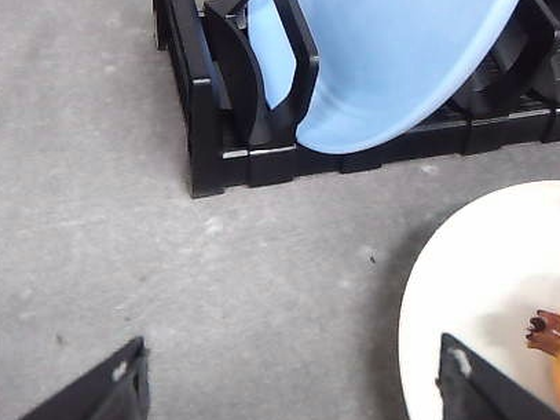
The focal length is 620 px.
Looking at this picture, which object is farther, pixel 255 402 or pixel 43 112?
pixel 43 112

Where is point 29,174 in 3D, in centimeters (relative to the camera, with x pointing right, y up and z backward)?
(-12.3, 1.8, -31.3)

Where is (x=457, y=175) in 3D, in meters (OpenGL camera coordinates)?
(0.099, 0.019, -0.345)

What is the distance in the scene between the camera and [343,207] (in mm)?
324

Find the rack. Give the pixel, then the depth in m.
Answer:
[202,81], 0.254 m

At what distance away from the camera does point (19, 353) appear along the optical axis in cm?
26.3

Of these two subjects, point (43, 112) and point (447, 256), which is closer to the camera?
point (447, 256)

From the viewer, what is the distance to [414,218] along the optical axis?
0.326 meters

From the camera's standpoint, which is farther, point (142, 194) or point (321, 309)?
point (142, 194)

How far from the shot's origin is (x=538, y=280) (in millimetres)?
312

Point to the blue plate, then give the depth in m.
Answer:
(402,2), 0.287 m

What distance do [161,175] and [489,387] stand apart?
242 mm

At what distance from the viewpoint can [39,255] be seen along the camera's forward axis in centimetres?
28.9

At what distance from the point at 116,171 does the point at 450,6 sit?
178 mm

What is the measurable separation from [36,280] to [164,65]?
0.148m

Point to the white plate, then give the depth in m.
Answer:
(485, 262), 0.308 m

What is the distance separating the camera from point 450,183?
0.341 m

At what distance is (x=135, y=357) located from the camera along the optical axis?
11.7 centimetres

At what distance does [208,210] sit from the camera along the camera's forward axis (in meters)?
0.313

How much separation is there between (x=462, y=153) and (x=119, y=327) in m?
0.206
